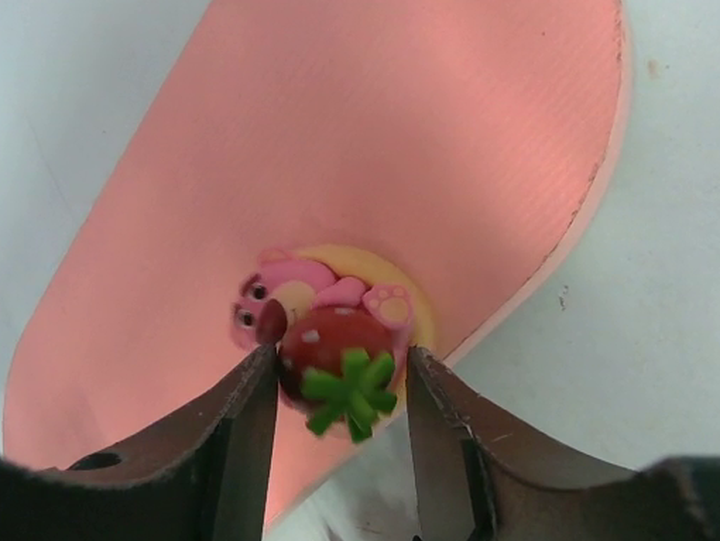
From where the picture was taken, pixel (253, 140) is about 22.0 centimetres away.
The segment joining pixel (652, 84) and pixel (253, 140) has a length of 14.0 centimetres.
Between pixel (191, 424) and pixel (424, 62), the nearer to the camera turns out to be pixel (191, 424).
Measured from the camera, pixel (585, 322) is 17.9 centimetres away.
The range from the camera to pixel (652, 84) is 17.3 centimetres.
